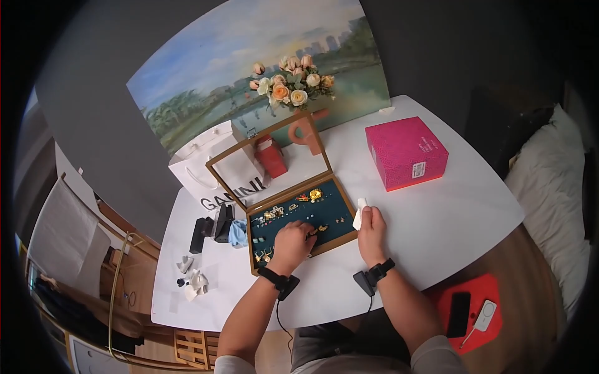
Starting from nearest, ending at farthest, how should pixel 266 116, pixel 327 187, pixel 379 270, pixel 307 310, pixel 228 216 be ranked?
pixel 379 270, pixel 307 310, pixel 327 187, pixel 228 216, pixel 266 116

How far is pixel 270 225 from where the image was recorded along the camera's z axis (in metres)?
0.643

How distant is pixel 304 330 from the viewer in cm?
61.4

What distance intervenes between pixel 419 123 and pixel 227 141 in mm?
662

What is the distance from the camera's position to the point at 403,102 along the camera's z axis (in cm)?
85.5

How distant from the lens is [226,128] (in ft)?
2.267

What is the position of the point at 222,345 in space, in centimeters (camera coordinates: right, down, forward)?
(-17.0, 30.1, 26.8)

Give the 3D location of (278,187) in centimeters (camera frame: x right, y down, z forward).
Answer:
(-11.4, -3.7, 77.2)

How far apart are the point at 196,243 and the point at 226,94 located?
686 millimetres

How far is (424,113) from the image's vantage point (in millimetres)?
747

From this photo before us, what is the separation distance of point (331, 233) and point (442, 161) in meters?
0.409

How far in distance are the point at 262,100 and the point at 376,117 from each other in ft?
1.797

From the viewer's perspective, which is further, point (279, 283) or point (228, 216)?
point (228, 216)

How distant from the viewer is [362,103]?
0.843 m

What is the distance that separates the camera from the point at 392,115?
81.7 centimetres

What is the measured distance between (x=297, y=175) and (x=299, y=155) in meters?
0.134

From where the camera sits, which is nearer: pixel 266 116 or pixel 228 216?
pixel 228 216

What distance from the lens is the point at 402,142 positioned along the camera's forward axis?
52.9cm

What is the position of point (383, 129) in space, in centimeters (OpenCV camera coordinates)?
(26.5, -23.0, 59.8)

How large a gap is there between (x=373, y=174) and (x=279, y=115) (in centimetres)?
50.8

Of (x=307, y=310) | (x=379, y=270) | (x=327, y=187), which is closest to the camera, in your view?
(x=379, y=270)

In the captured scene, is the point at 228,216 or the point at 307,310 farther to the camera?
the point at 228,216

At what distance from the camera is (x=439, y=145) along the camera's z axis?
18.75 inches
